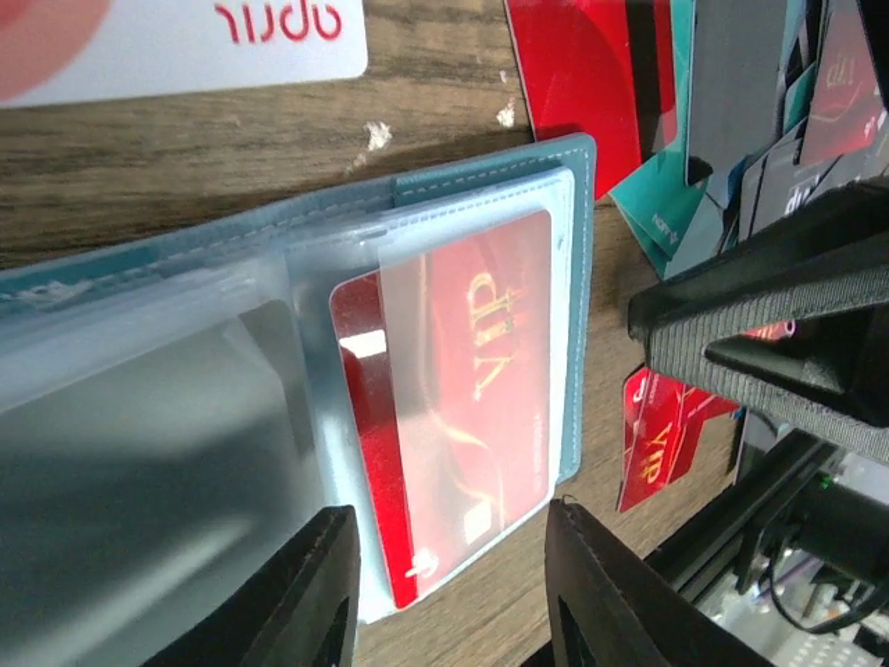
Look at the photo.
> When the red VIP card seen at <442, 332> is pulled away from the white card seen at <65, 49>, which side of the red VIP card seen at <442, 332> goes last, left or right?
left
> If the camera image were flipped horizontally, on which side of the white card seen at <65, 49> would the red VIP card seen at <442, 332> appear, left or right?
left
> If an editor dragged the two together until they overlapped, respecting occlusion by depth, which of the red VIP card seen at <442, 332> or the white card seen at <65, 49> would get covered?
the red VIP card
